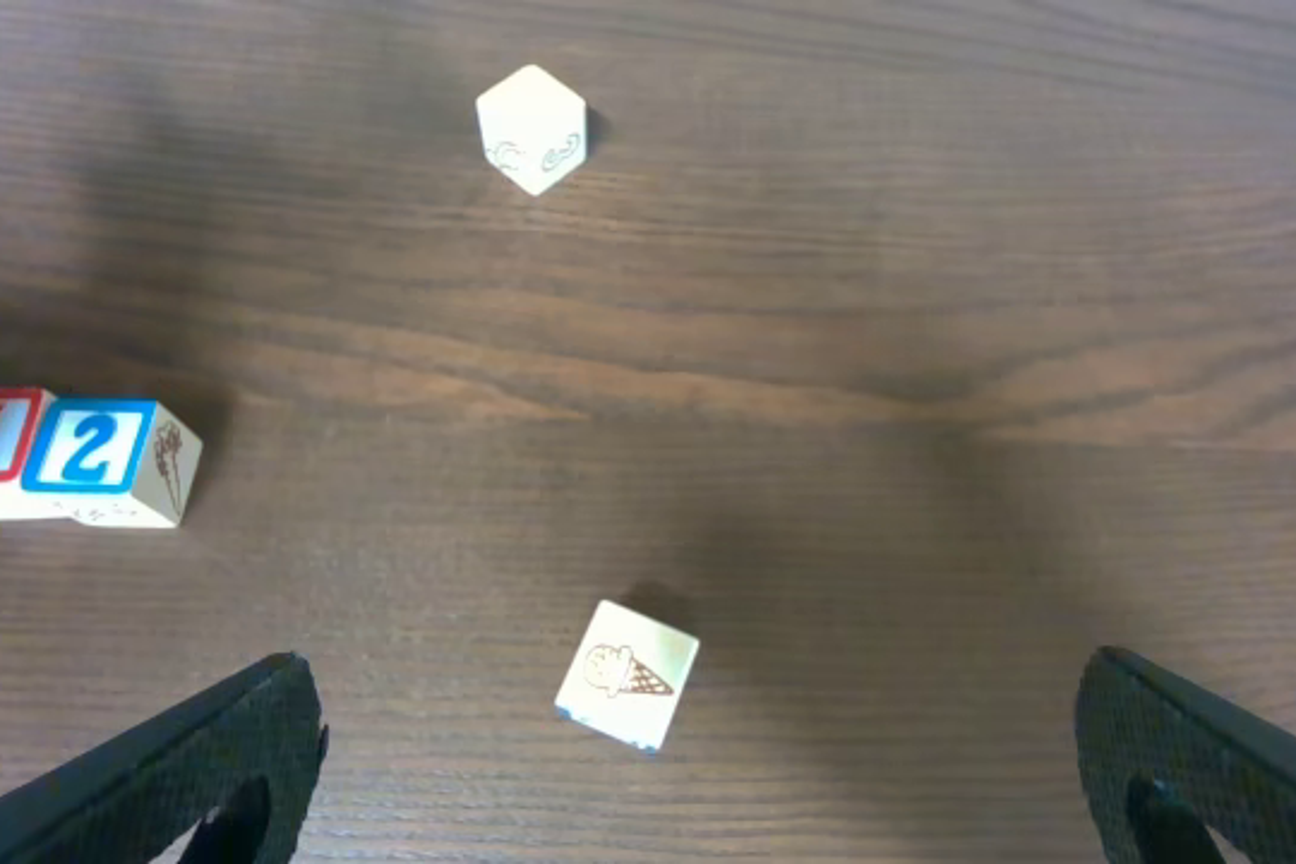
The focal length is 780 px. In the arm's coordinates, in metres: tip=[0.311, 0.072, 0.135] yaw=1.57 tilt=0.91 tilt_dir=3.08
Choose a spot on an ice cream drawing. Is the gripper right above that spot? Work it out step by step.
Ice cream drawing: pixel (615, 673)
Going straight down, the gripper lands at: (645, 782)
Gap right in the picture: about -0.010 m
Gap up in the picture: about 0.025 m
Picture right, in the arm's axes = (cos(yaw), sin(yaw)) = (cos(1.57), sin(1.57)) = (0.001, 1.000)
Picture up, in the arm's axes = (-sin(yaw), cos(yaw)) = (-1.000, 0.001)
Move = gap right * picture right + gap up * picture up = -0.010 * (0.001, 1.000) + 0.025 * (-1.000, 0.001) = (-0.025, -0.010) m
Target = tip + move = (0.311, 0.072) + (-0.025, -0.010) = (0.286, 0.062) m
Distance to move = sqrt((-0.025)^2 + (-0.010)^2) = 0.027 m
Lined up (within 0.02 m)? 0.027 >= 0.02, so no
